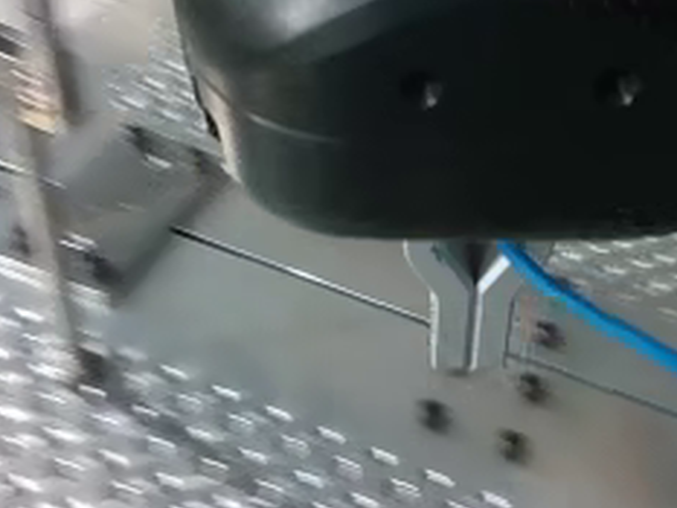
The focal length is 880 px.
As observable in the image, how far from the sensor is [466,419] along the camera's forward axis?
0.321 meters

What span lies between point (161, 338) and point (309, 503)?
90 millimetres

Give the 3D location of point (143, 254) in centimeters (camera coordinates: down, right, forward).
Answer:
(0.0, -7.9, 36.8)

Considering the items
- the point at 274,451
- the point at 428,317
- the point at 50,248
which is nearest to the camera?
the point at 50,248

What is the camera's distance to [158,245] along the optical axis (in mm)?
373

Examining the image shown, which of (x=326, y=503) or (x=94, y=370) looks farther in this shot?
(x=94, y=370)

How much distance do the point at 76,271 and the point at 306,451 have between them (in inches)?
4.71

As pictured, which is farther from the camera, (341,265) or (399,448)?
(341,265)

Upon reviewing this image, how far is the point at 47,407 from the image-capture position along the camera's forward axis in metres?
0.307

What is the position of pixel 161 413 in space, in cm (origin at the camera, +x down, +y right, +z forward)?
(5.6, -6.1, 31.0)

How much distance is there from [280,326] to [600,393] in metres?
0.129

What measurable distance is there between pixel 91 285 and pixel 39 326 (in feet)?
0.084

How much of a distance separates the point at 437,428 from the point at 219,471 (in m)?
0.079

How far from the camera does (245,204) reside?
1.308 ft

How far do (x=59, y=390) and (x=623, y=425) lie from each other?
0.678 ft

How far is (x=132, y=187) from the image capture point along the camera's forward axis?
0.393m

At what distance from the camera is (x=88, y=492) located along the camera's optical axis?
0.933 feet

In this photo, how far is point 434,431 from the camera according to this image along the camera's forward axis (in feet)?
1.036

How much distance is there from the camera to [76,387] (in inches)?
12.38

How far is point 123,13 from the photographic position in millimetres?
506

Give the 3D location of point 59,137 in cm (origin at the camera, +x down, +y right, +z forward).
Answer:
(-5.3, -12.7, 41.8)

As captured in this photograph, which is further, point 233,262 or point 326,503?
point 233,262

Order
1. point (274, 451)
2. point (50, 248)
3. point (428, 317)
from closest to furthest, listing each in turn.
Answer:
1. point (50, 248)
2. point (274, 451)
3. point (428, 317)
